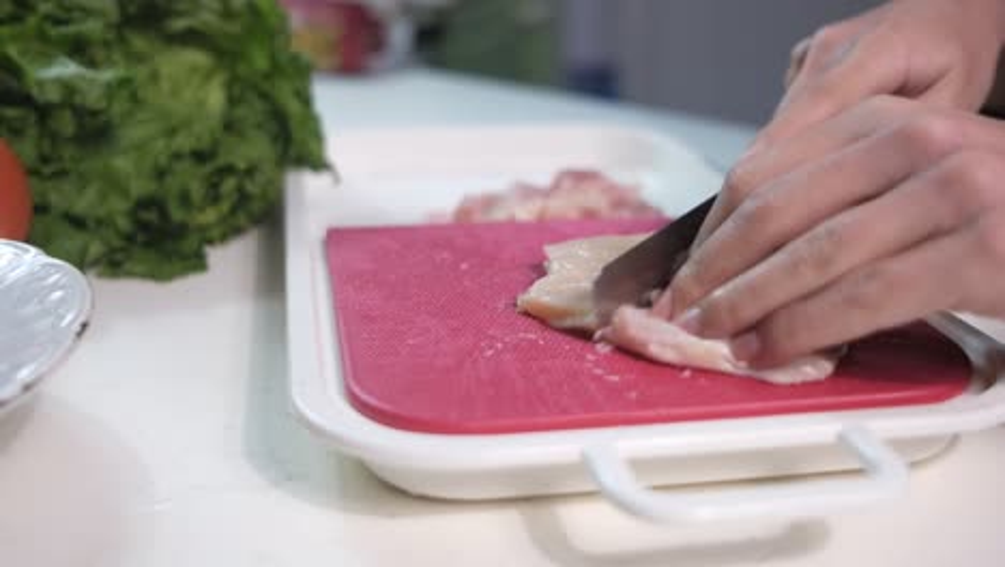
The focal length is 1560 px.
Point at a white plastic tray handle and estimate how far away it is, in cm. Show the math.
Location: (761, 495)
Endpoints: (606, 495), (907, 477)
Apparent size = √((907 - 606)² + (495 - 477)²) = 302 px
Real size ≈ 9.9 cm
Depth = focal length × real size / apparent size = 1560 × 9.9 / 302 = 51.1 cm
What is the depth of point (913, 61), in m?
0.69
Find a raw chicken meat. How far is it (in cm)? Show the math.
Location: (636, 321)
Endpoints: (542, 278), (821, 379)
Apparent size = √((821 - 542)² + (379 - 278)²) = 297 px
Real size ≈ 11.8 cm
Depth = focal length × real size / apparent size = 1560 × 11.8 / 297 = 62.0 cm
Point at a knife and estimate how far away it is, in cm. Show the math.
Location: (647, 263)
Endpoints: (598, 308), (716, 196)
Apparent size = √((716 - 598)² + (308 - 196)²) = 163 px
Real size ≈ 6.7 cm
Depth = focal length × real size / apparent size = 1560 × 6.7 / 163 = 64.1 cm
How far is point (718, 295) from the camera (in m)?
0.58
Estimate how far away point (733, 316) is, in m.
0.58
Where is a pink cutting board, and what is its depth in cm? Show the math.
Location: (546, 374)
Endpoints: (333, 303), (958, 394)
Apparent size = √((958 - 333)² + (394 - 303)²) = 632 px
Real size ≈ 24.0 cm
Depth = focal length × real size / apparent size = 1560 × 24.0 / 632 = 59.2 cm
